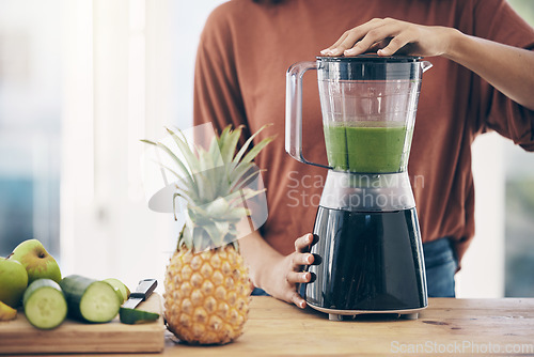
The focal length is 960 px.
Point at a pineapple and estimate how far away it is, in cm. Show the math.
Pixel: (209, 239)
Endpoints: (203, 342), (224, 128)
Span in pixels = √((224 - 203)² + (342 - 128)²) = 215 px
True span ≈ 28.3 cm
Depth = focal length · true span / span in pixels = 960 · 28.3 / 215 = 126.4 cm
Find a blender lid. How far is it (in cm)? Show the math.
Pixel: (370, 67)
Endpoints: (317, 67), (422, 67)
Span in pixels = 422 - 317 = 105 px
True span ≈ 15.5 cm
Depth = focal length · true span / span in pixels = 960 · 15.5 / 105 = 141.7 cm
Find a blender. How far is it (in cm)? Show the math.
Pixel: (364, 185)
Endpoints: (358, 57), (371, 311)
Span in pixels = √((371 - 358)² + (311 - 57)²) = 254 px
True span ≈ 37.5 cm
Depth = focal length · true span / span in pixels = 960 · 37.5 / 254 = 141.7 cm
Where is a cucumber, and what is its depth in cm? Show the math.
Pixel: (90, 299)
Endpoints: (60, 282), (116, 313)
Span in pixels = √((116 - 60)² + (313 - 282)²) = 64 px
True span ≈ 8.6 cm
Depth = focal length · true span / span in pixels = 960 · 8.6 / 64 = 129.0 cm
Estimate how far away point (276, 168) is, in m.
1.761
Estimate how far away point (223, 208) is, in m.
1.261
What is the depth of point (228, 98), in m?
1.788
